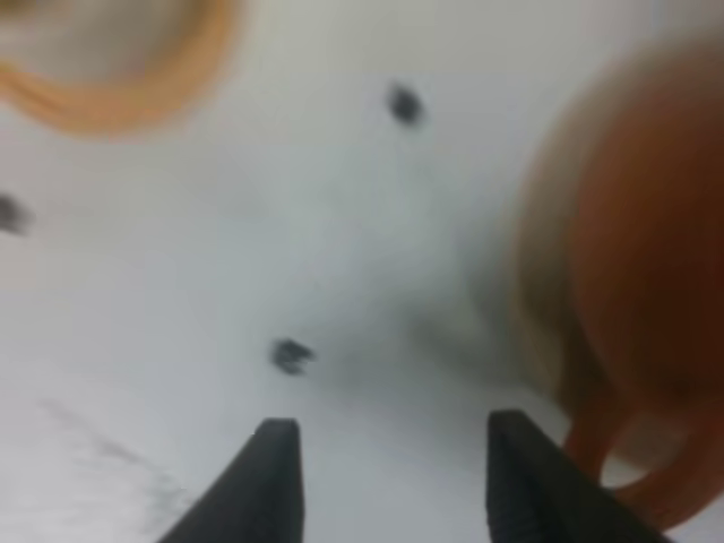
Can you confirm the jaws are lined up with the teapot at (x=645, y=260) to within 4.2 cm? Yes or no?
No
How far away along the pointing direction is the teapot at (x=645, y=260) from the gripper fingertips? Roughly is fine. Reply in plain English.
I'd say 6 cm.
